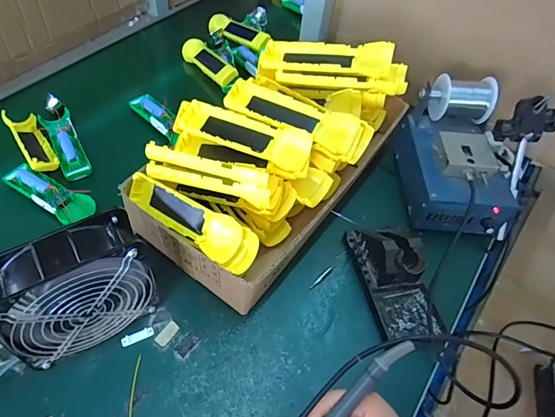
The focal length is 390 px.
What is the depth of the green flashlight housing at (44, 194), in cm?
57.5
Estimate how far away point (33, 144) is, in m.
0.632
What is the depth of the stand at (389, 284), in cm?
47.2
